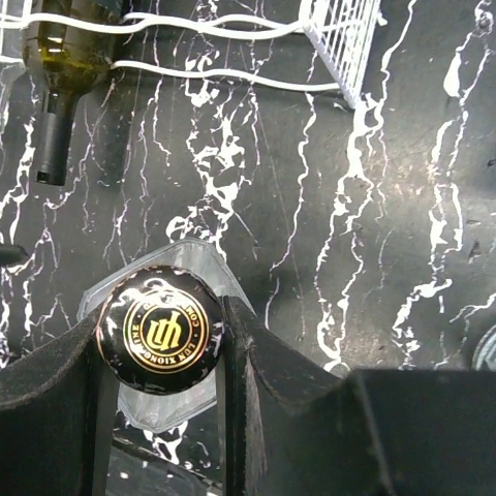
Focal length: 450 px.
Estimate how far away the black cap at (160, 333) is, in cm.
12.0
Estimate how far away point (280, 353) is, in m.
0.092
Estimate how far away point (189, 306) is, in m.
0.120
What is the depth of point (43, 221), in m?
0.449
